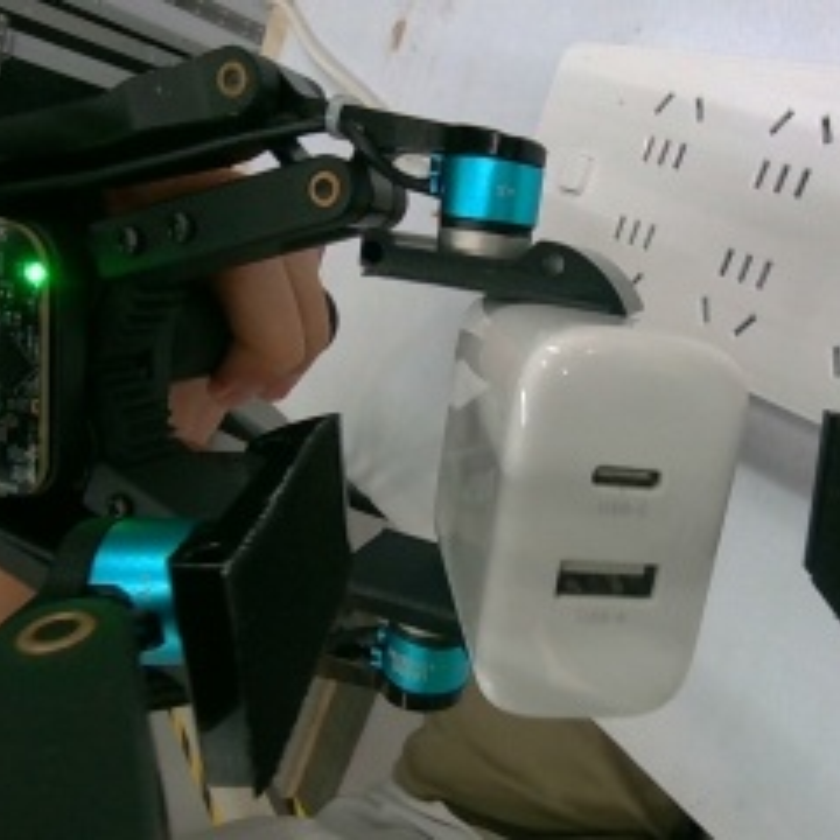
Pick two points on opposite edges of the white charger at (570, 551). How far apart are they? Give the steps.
Real size ≈ 4.8 cm
Opposite edges: (541, 717), (611, 321)
Size in the image = √((611 − 541)² + (717 − 321)²) = 402 px
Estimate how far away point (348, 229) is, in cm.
12.3
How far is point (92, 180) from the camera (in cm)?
12.9
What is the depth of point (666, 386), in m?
0.08
